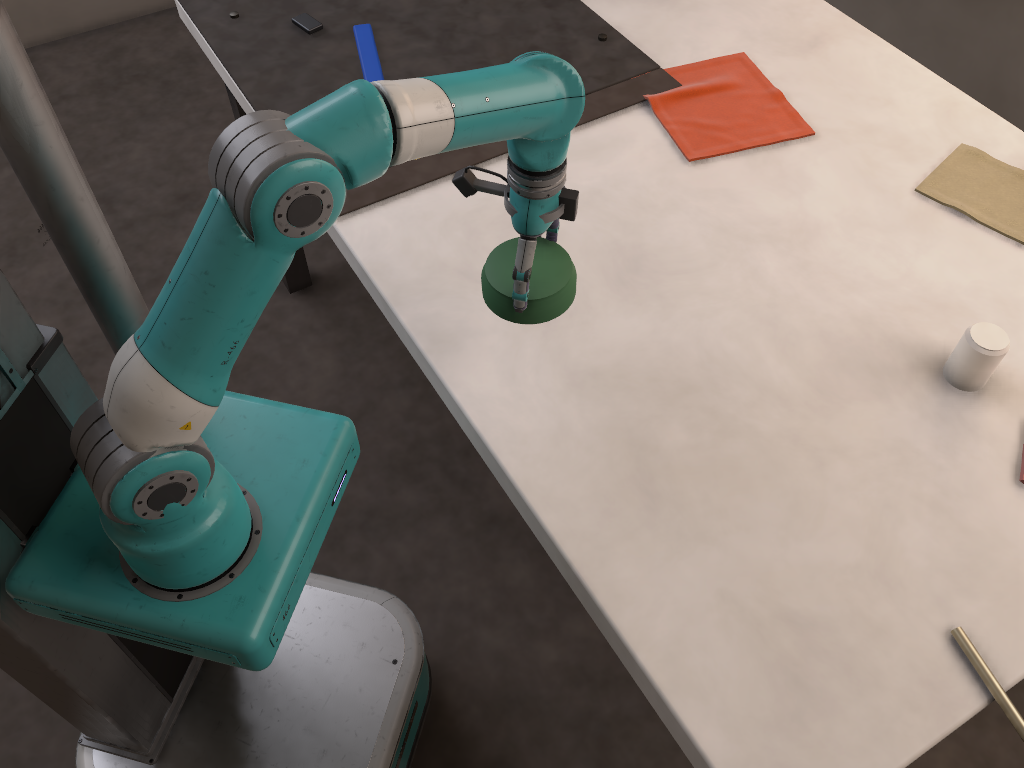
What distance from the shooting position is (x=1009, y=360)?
114.3 cm

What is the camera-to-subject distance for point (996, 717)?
5.272ft

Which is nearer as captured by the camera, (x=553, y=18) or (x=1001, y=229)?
(x=1001, y=229)

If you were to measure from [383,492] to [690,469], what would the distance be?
0.980 m

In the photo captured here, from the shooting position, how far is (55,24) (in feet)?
9.473

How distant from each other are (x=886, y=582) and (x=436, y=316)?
62.9 centimetres

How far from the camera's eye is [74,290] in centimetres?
224.1

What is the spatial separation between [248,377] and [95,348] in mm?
389

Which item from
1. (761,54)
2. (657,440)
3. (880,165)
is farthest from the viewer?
(761,54)

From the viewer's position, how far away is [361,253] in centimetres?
125.9

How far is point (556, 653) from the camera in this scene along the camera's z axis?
1677 mm

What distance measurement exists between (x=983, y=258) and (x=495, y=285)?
28.72 inches

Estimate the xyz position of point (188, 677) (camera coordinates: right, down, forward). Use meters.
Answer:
(-0.504, 0.457, 1.394)

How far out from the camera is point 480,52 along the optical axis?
5.081 ft

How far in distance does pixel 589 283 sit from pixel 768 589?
0.479 meters

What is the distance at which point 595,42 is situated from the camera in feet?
5.145

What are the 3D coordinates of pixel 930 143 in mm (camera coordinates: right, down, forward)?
(660, -379, 1411)

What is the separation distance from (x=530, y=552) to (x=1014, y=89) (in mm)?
1949

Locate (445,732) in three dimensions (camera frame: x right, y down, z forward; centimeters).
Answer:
(-11.8, 61.9, 158.9)

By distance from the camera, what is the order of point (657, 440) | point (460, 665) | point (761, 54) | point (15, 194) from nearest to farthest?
point (657, 440) → point (761, 54) → point (460, 665) → point (15, 194)

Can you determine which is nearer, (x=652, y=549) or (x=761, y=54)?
(x=652, y=549)

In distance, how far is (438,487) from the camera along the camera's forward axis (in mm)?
1895

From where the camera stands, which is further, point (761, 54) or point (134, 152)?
point (134, 152)
